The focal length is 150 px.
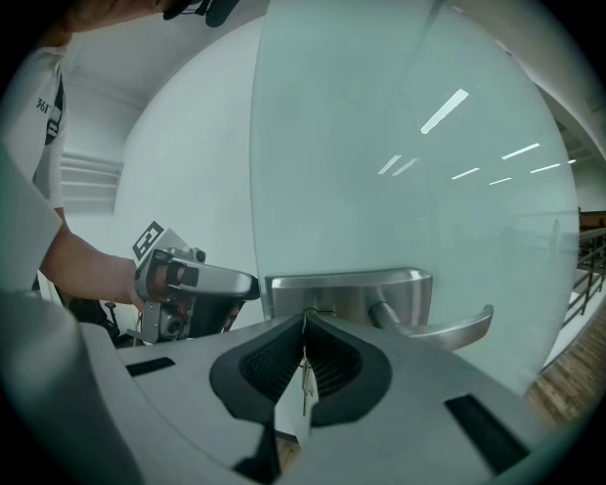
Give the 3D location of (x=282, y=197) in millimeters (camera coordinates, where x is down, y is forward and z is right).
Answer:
(-50, 157, -22)

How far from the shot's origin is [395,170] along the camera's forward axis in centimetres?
14.6

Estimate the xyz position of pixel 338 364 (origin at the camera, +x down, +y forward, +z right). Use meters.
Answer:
(0.067, 0.066, 0.019)

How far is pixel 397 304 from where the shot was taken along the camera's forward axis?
0.131m

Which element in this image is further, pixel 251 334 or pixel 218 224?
pixel 218 224

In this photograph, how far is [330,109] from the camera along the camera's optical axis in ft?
0.448

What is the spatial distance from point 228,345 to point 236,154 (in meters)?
0.427

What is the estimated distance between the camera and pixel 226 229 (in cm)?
32.7

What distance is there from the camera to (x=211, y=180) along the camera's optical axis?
340 millimetres

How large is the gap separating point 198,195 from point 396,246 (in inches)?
17.73

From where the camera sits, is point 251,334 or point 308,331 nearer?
point 251,334

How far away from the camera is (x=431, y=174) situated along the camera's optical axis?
0.469 ft

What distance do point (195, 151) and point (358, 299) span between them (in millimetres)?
558

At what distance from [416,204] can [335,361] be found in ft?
0.592

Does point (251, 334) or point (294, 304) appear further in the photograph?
point (294, 304)

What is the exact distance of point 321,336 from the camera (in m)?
0.084

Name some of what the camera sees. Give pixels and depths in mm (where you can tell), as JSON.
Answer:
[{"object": "steel lock plate", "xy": [346, 295], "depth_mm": 143}, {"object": "thin key", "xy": [304, 321], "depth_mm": 98}, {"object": "white tag", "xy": [293, 412]}]

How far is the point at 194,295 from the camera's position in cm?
10.7
